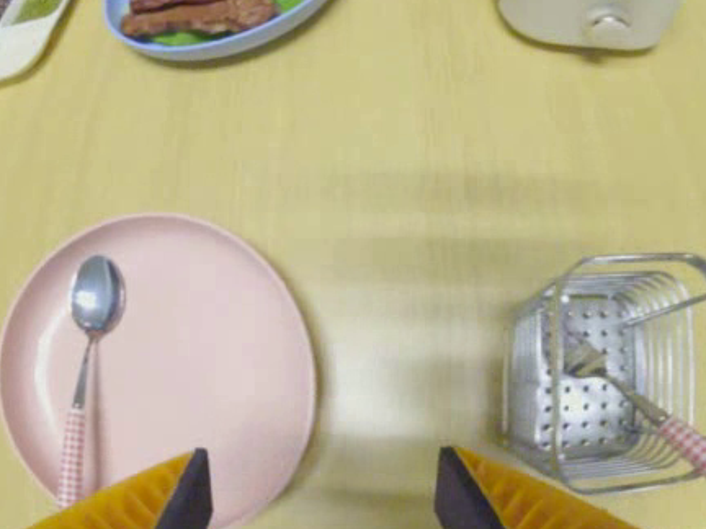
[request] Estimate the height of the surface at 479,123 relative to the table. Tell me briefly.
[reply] Its height is 0 millimetres.
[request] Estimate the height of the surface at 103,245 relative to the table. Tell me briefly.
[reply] It's 19 millimetres up.
